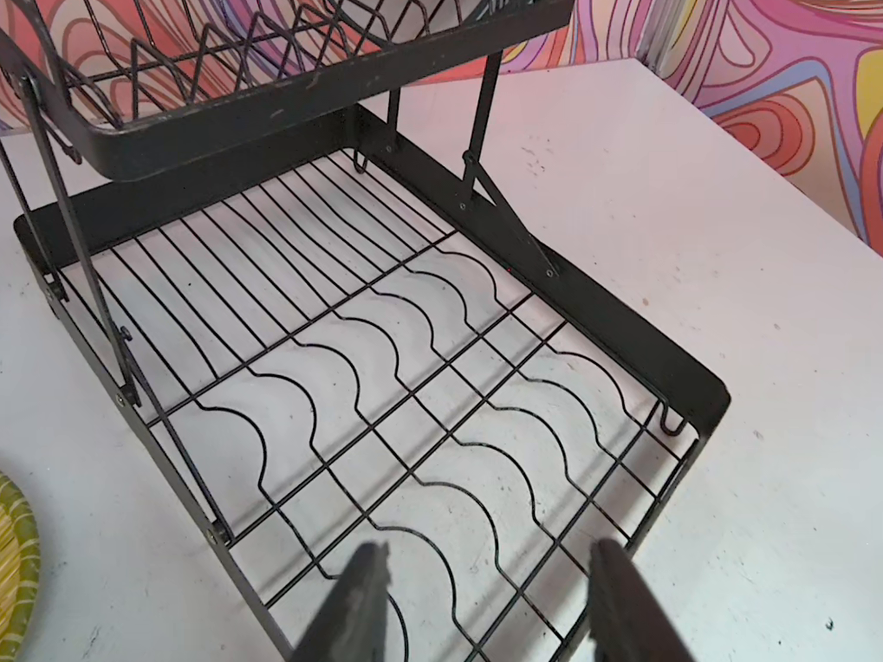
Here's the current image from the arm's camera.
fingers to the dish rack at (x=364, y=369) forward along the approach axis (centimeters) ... 27.2
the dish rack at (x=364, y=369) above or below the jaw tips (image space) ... above
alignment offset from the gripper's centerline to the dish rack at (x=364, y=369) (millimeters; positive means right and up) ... (-83, -169)
